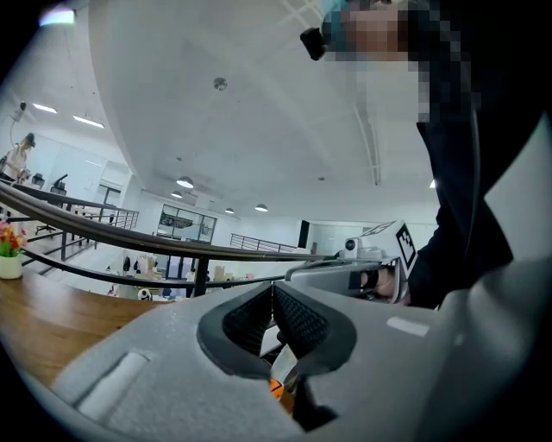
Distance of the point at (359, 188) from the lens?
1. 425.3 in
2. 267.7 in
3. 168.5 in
3
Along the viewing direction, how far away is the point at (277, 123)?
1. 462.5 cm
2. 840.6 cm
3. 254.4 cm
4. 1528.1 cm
3
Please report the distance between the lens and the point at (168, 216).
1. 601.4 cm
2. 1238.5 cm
1
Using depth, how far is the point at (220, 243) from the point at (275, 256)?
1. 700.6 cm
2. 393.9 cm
1
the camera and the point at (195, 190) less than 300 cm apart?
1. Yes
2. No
2
